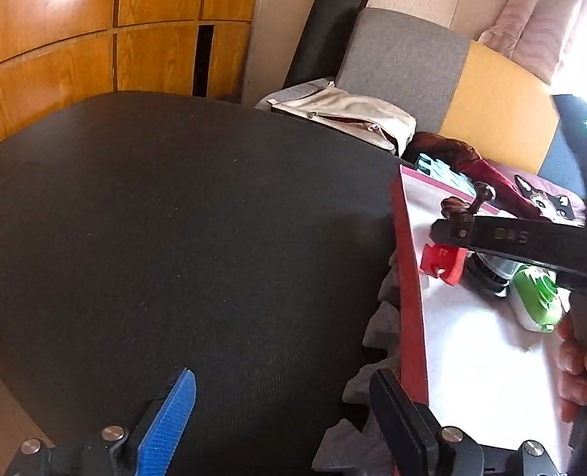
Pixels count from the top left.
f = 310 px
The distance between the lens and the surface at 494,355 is 18 centimeters.
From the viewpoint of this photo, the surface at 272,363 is 17 centimeters away.
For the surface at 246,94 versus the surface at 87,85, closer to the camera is the surface at 87,85.
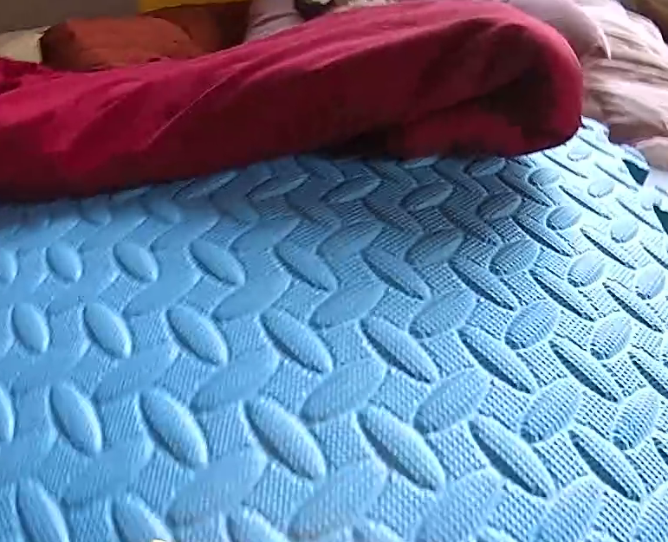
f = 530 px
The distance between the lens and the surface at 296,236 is 20 centimeters.
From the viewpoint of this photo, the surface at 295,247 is 20 centimeters away.
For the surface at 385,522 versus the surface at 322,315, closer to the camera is the surface at 385,522.
